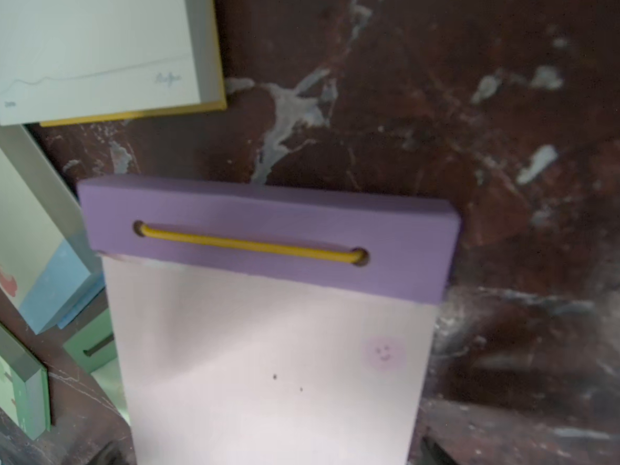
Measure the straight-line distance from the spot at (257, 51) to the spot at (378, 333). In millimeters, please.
72 mm
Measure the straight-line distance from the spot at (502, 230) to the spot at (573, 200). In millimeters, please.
13 mm
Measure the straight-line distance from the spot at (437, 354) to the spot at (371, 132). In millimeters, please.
60 mm
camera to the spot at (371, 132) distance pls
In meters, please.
0.089 m
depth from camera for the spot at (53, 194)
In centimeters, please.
13.4 cm
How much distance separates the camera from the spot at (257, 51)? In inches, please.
3.6 in
